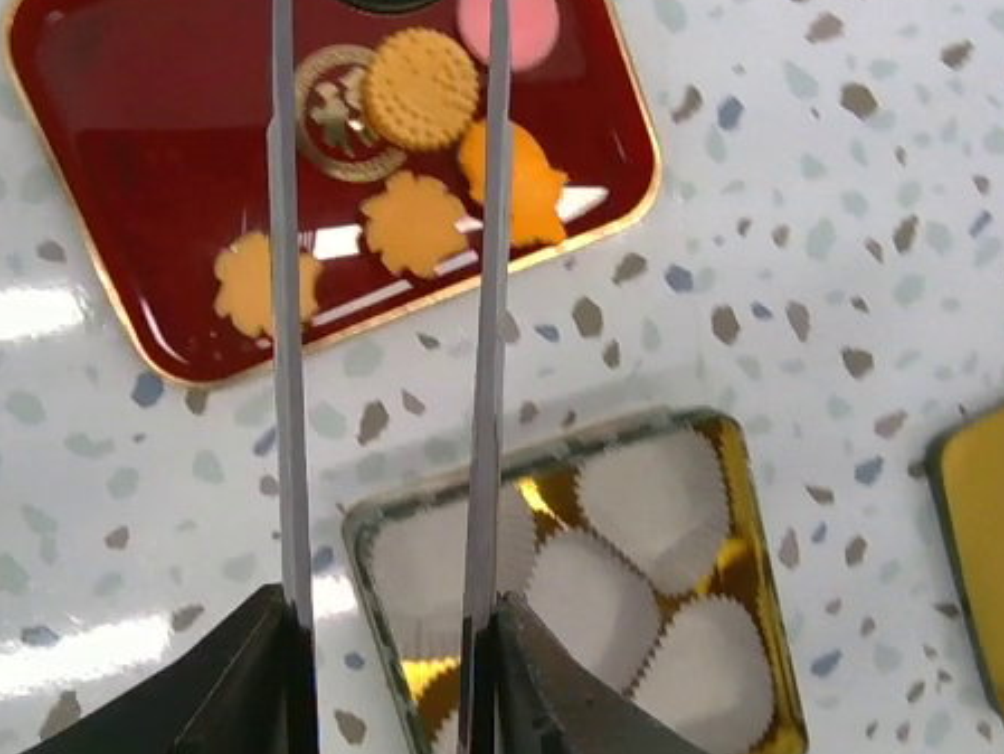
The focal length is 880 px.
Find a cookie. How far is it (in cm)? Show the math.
Location: (421, 86)
Edge pixels: (395, 144), (449, 36)
Size in the image = √((449 − 395)² + (144 − 36)²) = 121 px
Physical size ≈ 5.0 cm
Depth = focal length × physical size ÷ size in the image = 880 × 5.0 ÷ 121 = 36.4 cm
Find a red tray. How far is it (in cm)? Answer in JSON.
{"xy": [112, 115], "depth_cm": 34.7}
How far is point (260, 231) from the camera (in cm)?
36.3
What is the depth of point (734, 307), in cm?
41.9
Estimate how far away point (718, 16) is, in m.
0.402
